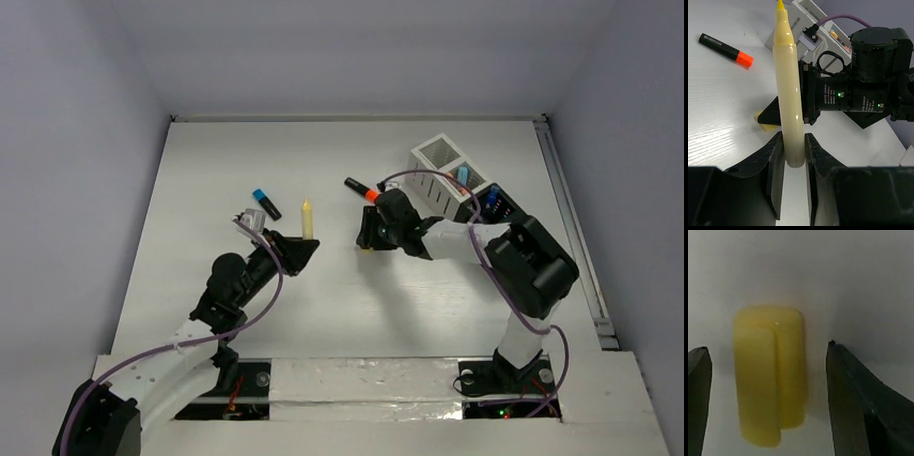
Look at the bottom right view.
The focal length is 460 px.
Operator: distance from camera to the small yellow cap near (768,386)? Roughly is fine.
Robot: 14 cm from the camera.
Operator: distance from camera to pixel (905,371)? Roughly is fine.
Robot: 15 cm from the camera.
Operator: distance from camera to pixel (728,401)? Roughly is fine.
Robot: 17 cm from the camera.
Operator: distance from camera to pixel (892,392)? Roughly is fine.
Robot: 10 cm from the camera.
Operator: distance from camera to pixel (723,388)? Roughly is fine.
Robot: 17 cm from the camera.
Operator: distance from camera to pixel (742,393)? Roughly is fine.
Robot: 14 cm from the camera.
